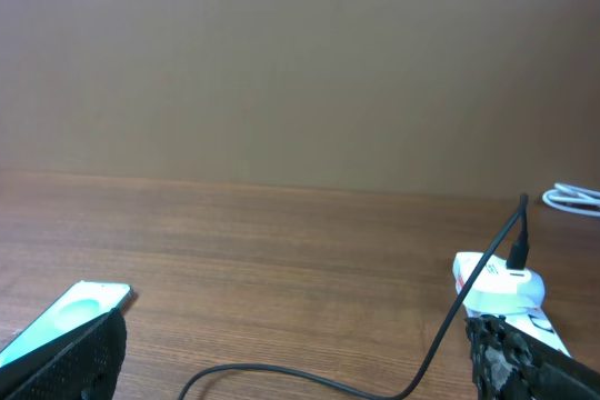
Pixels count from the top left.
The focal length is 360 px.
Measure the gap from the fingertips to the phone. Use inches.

14 inches

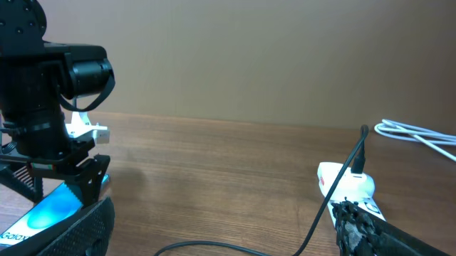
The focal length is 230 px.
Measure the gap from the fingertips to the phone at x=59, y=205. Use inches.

13 inches

